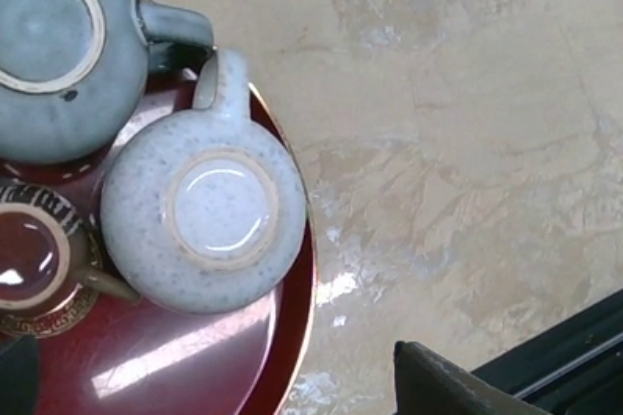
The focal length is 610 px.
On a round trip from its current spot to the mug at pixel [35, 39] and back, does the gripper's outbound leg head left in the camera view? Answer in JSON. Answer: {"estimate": "yes"}
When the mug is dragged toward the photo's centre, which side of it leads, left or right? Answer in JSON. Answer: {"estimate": "right"}
